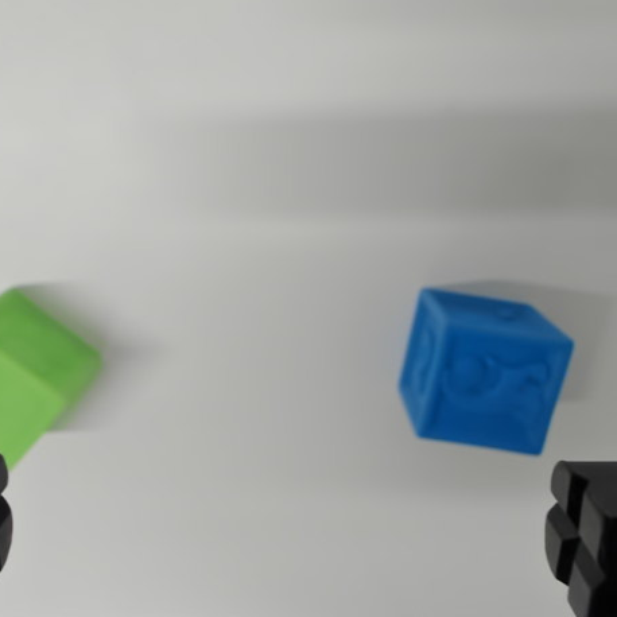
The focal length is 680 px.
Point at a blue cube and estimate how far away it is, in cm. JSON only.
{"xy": [485, 368], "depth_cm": 28.3}
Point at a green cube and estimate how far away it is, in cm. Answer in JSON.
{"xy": [11, 368], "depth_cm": 28.1}
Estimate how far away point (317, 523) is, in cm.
36.2
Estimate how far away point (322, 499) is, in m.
0.36
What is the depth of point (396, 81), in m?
0.30
